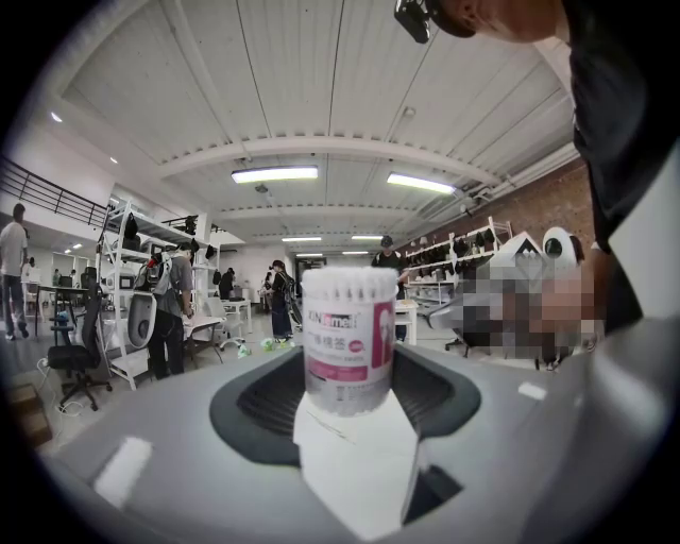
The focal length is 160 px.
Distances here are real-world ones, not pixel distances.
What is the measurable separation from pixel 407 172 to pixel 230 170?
2953 millimetres

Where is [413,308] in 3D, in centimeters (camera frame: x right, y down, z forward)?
(86.1, 47.1, 178.4)

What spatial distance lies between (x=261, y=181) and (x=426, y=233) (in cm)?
468.3

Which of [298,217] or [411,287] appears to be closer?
[298,217]

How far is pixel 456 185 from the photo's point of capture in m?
2.537

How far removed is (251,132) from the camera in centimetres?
141.8

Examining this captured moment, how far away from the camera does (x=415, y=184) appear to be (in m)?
2.107

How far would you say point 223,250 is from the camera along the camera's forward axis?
5441 millimetres

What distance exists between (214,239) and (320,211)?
14.660 feet

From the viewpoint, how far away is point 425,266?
3.863m

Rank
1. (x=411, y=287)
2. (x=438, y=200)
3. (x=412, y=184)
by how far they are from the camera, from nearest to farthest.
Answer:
(x=412, y=184) < (x=438, y=200) < (x=411, y=287)

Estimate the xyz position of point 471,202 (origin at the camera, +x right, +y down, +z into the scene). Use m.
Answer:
(2.668, -1.387, 2.611)

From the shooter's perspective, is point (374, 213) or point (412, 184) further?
point (374, 213)

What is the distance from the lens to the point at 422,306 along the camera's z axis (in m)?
3.884

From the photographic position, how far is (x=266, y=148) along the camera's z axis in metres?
1.546

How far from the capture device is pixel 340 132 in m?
1.605

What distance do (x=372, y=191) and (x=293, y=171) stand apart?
5.873 feet

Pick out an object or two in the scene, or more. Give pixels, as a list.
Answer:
- cotton swab container (350, 335)
